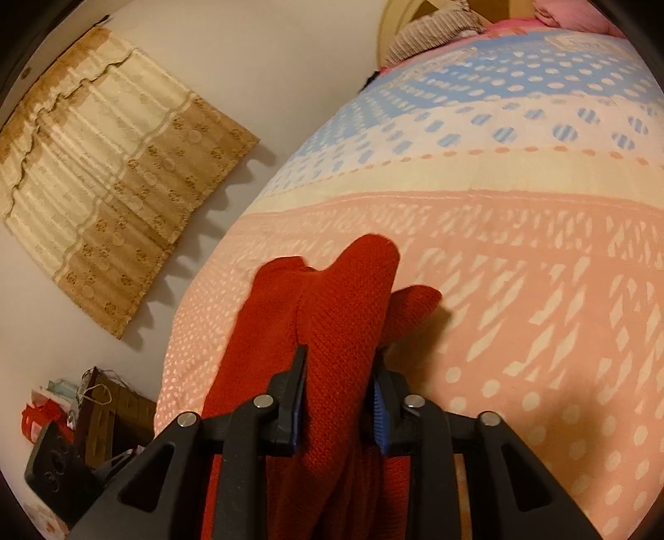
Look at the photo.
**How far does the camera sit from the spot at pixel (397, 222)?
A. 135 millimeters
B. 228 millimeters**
B.

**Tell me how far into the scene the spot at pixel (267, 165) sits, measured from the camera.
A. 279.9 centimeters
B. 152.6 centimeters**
B.

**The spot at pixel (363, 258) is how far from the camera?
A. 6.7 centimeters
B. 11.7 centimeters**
B.

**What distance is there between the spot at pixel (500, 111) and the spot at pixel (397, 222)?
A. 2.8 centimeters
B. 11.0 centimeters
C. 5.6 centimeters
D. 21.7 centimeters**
D.

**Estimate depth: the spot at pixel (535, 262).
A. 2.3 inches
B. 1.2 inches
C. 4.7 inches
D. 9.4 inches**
C.

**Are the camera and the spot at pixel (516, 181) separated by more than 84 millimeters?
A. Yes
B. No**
A.

